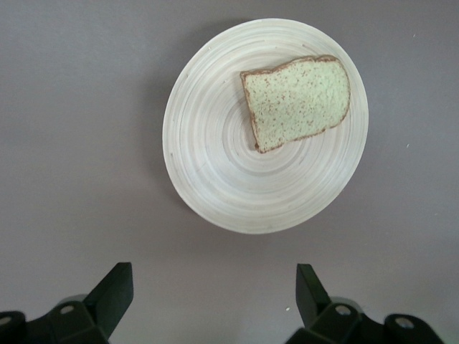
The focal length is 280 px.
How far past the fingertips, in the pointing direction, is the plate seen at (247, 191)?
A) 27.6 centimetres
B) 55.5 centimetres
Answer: A) 27.6 centimetres
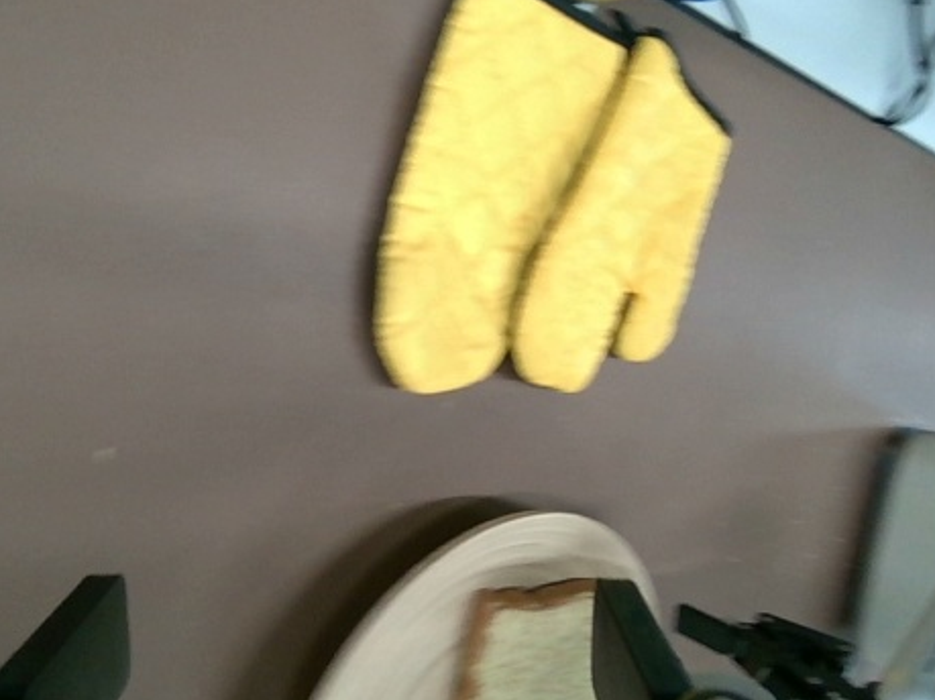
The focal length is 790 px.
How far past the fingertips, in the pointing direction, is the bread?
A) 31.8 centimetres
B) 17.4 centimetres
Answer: A) 31.8 centimetres
